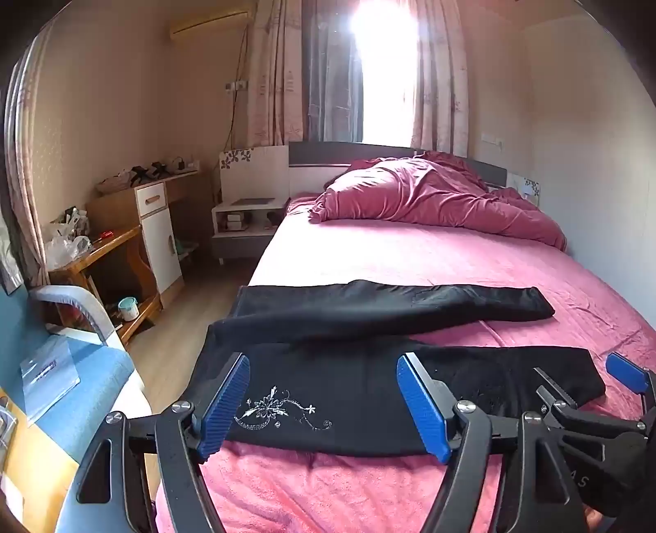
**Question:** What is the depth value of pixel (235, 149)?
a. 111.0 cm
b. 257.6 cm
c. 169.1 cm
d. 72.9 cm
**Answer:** c

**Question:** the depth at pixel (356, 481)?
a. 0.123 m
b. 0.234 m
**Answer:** b

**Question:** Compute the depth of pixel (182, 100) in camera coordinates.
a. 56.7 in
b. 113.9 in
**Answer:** a

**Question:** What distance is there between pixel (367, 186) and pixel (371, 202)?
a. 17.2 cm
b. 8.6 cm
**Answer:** b

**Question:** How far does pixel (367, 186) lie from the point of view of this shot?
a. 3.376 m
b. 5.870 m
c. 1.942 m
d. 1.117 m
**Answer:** d

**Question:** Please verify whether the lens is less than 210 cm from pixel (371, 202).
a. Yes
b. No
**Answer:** a

